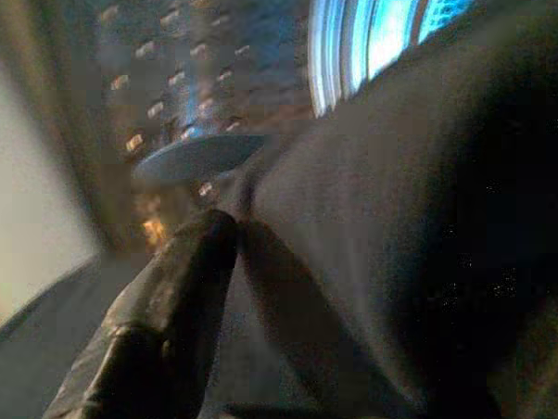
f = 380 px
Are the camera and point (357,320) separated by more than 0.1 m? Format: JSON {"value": false}
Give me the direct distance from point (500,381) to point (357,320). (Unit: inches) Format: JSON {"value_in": 1.1}
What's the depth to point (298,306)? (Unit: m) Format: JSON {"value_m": 0.088}
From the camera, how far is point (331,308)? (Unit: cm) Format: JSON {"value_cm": 8.2}
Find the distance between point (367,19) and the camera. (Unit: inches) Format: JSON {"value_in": 18.9}
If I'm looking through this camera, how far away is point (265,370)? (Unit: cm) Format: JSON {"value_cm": 9.7}
